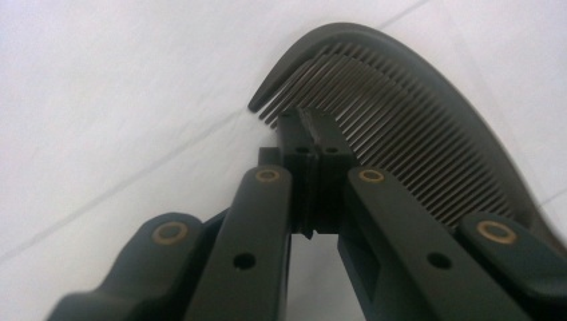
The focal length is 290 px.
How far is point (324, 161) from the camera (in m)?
0.08
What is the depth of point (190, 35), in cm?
10.3
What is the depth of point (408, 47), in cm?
10.4
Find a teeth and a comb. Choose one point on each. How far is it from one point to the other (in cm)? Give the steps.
Teeth: pixel (404, 137), depth ≈ 10.1 cm
Comb: pixel (347, 74), depth ≈ 9.8 cm
Gap across the image ≈ 2.9 cm
Depth gap = 10.1 - 9.8 = 0.3 cm
Distance = √(gap across the image² + depth gap²) = √(2.9² + 0.3²) = 2.9 cm
